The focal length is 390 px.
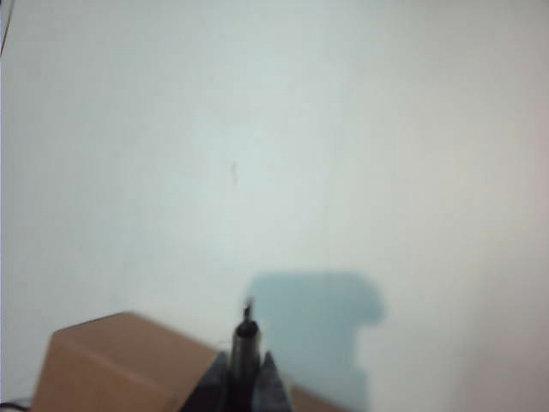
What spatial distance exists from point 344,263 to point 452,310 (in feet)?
0.22

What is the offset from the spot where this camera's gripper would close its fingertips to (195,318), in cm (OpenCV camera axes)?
(-5.1, 4.0, 17.8)

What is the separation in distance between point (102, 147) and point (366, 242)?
0.22 meters

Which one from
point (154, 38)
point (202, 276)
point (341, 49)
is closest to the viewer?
point (341, 49)

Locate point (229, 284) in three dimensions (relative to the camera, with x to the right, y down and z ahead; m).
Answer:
(-0.036, 0.053, 0.267)

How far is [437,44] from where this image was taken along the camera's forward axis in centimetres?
23.3

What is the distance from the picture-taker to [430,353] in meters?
0.23

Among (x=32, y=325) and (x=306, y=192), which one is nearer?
(x=306, y=192)

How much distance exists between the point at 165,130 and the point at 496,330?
0.829ft

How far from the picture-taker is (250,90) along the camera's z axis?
27.1cm

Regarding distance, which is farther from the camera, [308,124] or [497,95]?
[308,124]

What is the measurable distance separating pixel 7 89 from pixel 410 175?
1.150ft

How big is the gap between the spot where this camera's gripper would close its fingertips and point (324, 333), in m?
0.16

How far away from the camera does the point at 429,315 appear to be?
0.23 metres

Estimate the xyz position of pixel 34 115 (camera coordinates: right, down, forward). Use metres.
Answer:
(-0.211, -0.078, 0.333)

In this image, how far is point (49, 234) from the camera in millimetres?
319

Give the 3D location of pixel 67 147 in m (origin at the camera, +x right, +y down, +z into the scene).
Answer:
(-0.175, -0.049, 0.320)

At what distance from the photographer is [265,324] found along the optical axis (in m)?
0.26

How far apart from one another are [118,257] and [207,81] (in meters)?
0.15

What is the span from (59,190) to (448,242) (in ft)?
0.97

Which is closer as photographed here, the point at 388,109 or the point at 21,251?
the point at 388,109

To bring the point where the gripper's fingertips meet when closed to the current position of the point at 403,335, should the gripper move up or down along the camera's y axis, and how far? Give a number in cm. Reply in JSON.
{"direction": "down", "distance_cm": 3.8}

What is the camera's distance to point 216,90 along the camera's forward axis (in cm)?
28.0

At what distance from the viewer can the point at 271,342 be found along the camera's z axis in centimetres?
25.5

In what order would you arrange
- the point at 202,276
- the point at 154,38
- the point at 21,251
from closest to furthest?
the point at 202,276 < the point at 154,38 < the point at 21,251

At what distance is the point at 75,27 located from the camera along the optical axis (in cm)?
32.4

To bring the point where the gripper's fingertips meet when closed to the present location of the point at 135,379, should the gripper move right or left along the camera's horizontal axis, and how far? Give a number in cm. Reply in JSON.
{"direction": "left", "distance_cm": 6.8}
